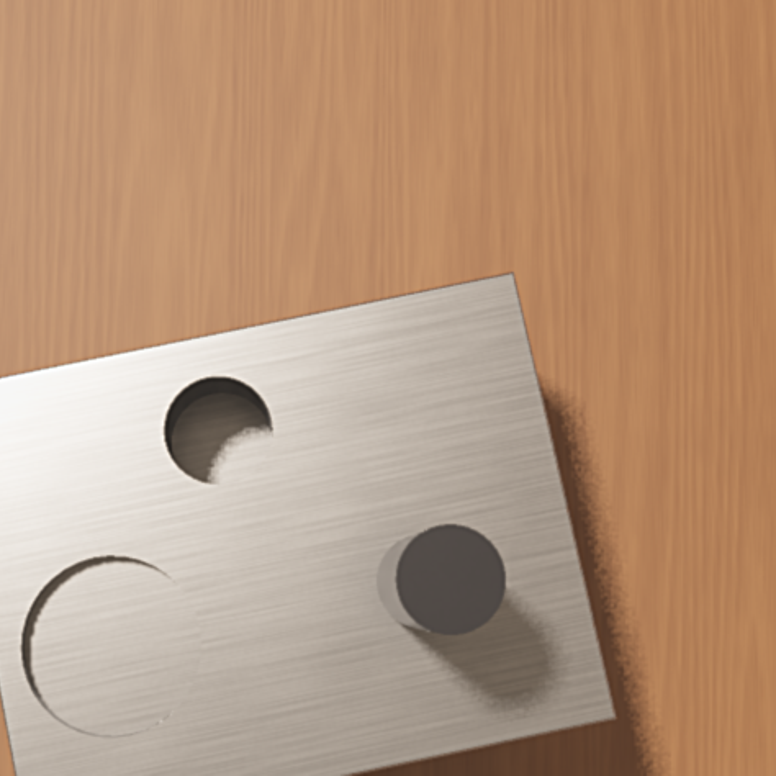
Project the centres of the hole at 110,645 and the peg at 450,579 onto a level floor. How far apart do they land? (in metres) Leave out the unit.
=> 0.061
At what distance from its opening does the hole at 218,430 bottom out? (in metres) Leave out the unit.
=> 0.030
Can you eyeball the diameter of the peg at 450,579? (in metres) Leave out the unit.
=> 0.018
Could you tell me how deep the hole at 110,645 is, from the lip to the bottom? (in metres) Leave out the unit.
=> 0.005
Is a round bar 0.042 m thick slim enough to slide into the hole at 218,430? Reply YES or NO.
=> NO.
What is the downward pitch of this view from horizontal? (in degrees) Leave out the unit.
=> 82
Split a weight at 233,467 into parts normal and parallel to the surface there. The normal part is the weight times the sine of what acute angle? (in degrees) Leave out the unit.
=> 90
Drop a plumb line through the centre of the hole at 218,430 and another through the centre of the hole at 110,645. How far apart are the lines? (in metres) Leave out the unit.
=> 0.046
